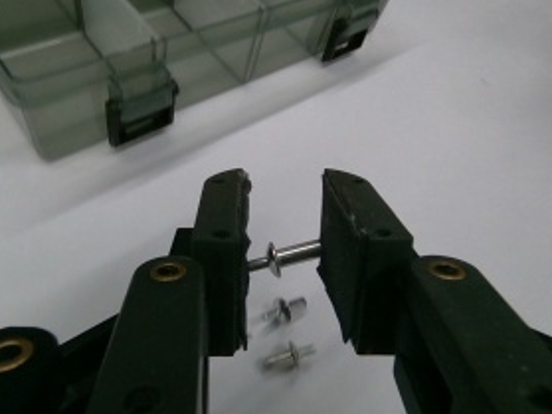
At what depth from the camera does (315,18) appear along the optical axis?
195mm

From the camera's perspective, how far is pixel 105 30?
17.5cm

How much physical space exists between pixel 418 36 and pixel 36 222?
0.232 m

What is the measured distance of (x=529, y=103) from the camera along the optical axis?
252mm

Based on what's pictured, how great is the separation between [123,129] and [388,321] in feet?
0.417

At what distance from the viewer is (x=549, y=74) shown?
10.80 inches

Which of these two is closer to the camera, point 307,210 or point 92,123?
point 92,123

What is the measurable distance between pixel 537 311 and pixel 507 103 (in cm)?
12.5

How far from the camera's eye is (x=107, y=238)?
14.9cm

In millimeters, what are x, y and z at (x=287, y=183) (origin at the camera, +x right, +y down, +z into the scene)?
(5, -10, 181)

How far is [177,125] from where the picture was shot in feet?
0.600

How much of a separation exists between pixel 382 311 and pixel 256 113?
0.468 feet

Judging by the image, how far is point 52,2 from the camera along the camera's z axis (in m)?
0.182

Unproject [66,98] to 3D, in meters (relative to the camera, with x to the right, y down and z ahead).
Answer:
(-0.067, -0.035, 0.135)

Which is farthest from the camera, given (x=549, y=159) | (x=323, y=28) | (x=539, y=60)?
(x=539, y=60)

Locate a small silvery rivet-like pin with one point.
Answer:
(291, 256)

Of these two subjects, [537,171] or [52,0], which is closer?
[52,0]

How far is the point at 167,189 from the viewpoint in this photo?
0.166 metres
